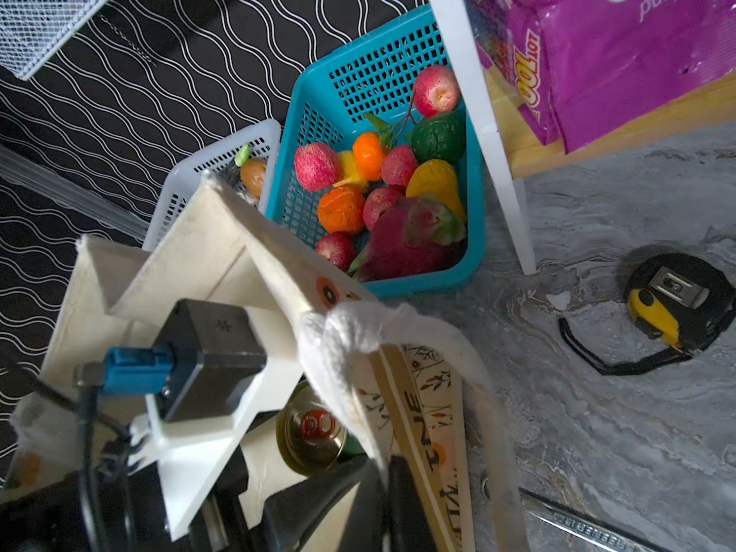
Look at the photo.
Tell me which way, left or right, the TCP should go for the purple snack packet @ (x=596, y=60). right
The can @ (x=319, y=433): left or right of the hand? left
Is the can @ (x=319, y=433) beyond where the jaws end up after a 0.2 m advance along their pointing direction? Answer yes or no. no
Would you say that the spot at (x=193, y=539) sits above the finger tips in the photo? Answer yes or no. no
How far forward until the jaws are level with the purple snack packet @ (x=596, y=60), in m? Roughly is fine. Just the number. 0.13
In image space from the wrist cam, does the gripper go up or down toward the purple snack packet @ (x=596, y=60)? up
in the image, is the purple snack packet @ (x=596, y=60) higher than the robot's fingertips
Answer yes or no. yes
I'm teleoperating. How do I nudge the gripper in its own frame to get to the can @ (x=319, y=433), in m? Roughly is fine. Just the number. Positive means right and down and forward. [-0.04, 0.09, 0.09]
